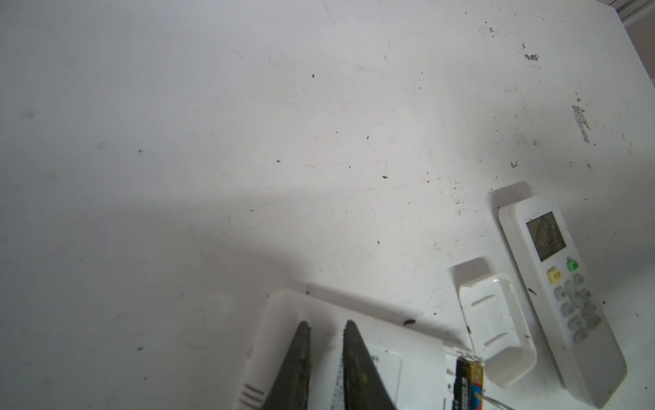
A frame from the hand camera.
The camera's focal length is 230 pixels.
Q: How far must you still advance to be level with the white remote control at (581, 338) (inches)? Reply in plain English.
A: Counting only the direction the gripper points, the white remote control at (581, 338) is ahead of the jaw tips by 1.4 in.
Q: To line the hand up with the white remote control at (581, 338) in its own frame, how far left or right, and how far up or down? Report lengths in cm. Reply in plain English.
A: To center the white remote control at (581, 338) on the tool axis, the gripper moves 17.3 cm to the right and 6.0 cm down.
